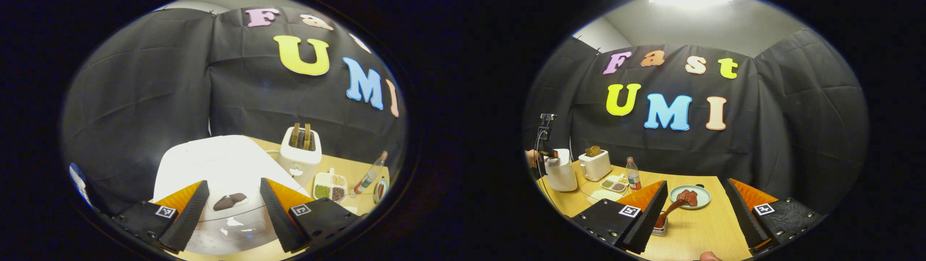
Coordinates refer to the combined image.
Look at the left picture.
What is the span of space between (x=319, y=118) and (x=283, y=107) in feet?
0.641

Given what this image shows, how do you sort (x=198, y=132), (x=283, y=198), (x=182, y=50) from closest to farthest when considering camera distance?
(x=283, y=198), (x=182, y=50), (x=198, y=132)

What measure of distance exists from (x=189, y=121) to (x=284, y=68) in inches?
23.99

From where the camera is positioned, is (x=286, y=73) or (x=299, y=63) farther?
(x=286, y=73)

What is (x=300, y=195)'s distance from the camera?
0.292ft

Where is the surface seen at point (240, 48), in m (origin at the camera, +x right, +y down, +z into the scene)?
(0.043, -0.553, 0.513)

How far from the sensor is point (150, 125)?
18.15 inches

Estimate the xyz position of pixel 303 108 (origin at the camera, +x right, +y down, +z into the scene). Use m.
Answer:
(0.343, -0.127, 0.475)

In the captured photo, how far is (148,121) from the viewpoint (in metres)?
0.449

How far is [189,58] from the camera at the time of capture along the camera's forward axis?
1.663 ft

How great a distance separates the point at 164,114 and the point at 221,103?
0.364 meters

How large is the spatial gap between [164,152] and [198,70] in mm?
576

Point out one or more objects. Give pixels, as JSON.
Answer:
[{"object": "closed rice cooker", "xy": [220, 170]}]

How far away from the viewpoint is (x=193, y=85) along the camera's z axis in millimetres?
594

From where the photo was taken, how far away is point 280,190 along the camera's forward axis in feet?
0.355

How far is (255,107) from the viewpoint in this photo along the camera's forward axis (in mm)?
613

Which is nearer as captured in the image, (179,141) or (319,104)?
(319,104)

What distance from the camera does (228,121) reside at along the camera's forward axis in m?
0.748
